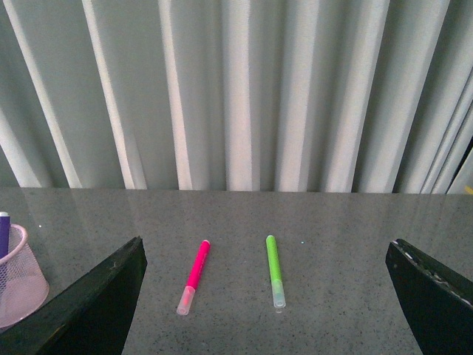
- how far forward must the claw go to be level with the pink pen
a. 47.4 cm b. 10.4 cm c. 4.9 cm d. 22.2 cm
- d. 22.2 cm
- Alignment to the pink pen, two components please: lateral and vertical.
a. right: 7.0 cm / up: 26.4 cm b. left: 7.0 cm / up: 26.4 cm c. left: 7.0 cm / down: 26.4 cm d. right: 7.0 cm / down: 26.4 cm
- c. left: 7.0 cm / down: 26.4 cm
